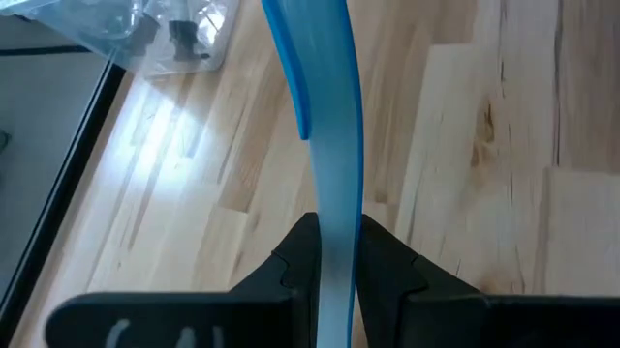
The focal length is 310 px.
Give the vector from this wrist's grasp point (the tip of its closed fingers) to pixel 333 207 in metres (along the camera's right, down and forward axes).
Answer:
(-0.004, -0.011, -0.025)

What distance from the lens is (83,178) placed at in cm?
40.6

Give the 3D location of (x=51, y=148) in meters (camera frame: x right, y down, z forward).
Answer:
(-1.745, -0.190, 2.081)

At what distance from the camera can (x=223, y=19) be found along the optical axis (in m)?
0.363

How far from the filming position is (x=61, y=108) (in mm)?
2196

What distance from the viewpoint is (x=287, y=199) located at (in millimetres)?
279

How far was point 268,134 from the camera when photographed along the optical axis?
1.015ft

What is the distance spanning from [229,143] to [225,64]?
0.107m

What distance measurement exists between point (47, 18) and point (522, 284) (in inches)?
17.44

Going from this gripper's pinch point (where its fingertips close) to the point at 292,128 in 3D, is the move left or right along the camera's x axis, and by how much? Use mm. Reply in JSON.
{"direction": "left", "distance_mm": 29}

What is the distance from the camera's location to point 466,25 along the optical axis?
0.263 meters

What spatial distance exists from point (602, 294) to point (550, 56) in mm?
165

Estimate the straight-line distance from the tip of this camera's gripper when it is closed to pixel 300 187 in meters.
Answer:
0.169

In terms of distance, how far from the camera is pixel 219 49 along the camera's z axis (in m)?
0.361

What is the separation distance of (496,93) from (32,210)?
100.95 inches

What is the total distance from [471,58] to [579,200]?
5.16 inches

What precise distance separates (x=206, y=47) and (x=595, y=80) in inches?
13.79

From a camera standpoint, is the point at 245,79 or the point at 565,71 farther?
the point at 245,79

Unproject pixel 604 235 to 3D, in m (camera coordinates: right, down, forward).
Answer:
(0.176, 0.035, 0.186)

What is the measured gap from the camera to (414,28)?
28.2 cm

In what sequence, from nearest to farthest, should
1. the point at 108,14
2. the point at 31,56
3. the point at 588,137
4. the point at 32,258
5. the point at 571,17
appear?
the point at 588,137
the point at 571,17
the point at 108,14
the point at 32,258
the point at 31,56

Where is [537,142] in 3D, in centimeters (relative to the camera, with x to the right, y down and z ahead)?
(15.6, -2.4, 21.5)

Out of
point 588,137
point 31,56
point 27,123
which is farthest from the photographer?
point 31,56

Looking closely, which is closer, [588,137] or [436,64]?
[588,137]

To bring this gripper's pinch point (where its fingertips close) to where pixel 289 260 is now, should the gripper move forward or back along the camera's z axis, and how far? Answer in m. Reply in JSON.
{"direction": "back", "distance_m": 0.039}

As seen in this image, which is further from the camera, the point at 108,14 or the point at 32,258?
the point at 32,258

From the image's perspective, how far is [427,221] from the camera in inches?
8.96
